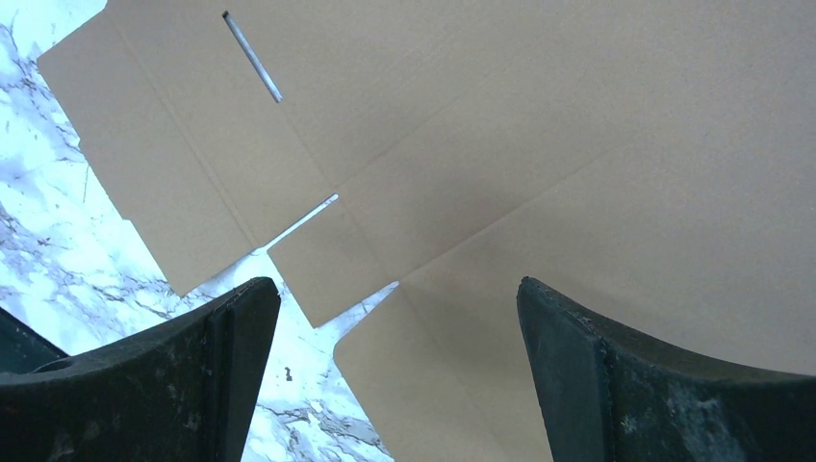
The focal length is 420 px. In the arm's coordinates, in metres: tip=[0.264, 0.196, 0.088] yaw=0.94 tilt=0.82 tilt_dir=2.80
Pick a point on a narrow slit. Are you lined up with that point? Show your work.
Narrow slit: pixel (228, 18)
Where the gripper would land if lowered vertically: (443, 256)
Gap right in the image: about -0.125 m
Gap up in the image: about 0.135 m
Image right, in the arm's axes = (cos(yaw), sin(yaw)) = (cos(0.94), sin(0.94)) = (0.590, 0.808)
Image up, in the arm's axes = (-sin(yaw), cos(yaw)) = (-0.808, 0.590)
Move = gap right * image right + gap up * image up = -0.125 * (0.590, 0.808) + 0.135 * (-0.808, 0.590) = (-0.183, -0.021) m
Goal = tip + move = (0.264, 0.196) + (-0.183, -0.021) = (0.081, 0.175) m
Distance to move = sqrt((-0.183)^2 + (-0.021)^2) = 0.184 m
Lined up (within 0.02 m)? 0.184 >= 0.02, so no
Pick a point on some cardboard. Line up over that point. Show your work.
Cardboard: pixel (562, 141)
Where the gripper would land if lowered vertically: (443, 256)
Gap right in the image: about 0.058 m
Gap up in the image: about 0.057 m
Image right, in the arm's axes = (cos(yaw), sin(yaw)) = (cos(0.94), sin(0.94)) = (0.590, 0.808)
Image up, in the arm's axes = (-sin(yaw), cos(yaw)) = (-0.808, 0.590)
Move = gap right * image right + gap up * image up = 0.058 * (0.590, 0.808) + 0.057 * (-0.808, 0.590) = (-0.012, 0.080) m
Goal = tip + move = (0.264, 0.196) + (-0.012, 0.080) = (0.252, 0.276) m
Distance to move = sqrt((-0.012)^2 + 0.080^2) = 0.081 m
Lined up before the move (within 0.02 m)? 0.081 >= 0.02, so no
